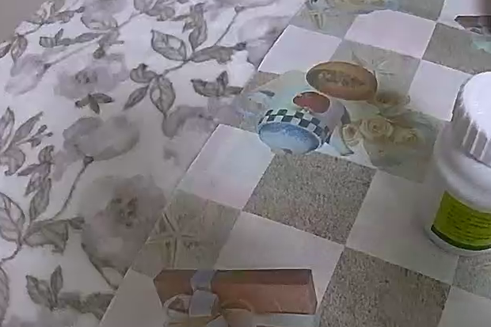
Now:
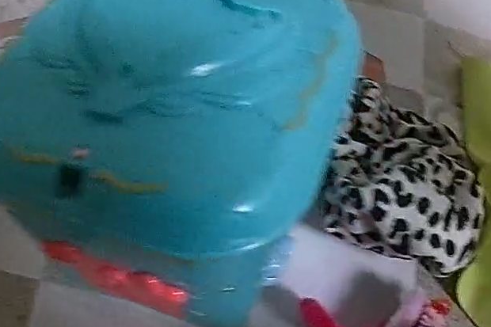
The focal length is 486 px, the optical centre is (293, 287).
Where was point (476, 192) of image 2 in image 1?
out of view
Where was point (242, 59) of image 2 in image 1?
out of view
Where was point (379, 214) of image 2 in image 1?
out of view
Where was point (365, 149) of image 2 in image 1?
out of view
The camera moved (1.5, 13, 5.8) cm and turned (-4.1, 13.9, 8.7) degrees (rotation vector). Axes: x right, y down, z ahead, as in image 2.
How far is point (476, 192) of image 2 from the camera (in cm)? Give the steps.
Match in image 1: out of view, so can't triangulate
Estimated depth ~ 15.1 cm
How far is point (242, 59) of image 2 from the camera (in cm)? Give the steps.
Match in image 1: out of view, so can't triangulate
Estimated depth ~ 8.8 cm
